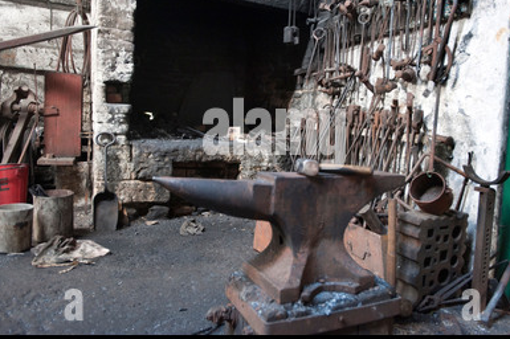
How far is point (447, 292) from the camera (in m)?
2.424
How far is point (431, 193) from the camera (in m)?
2.627
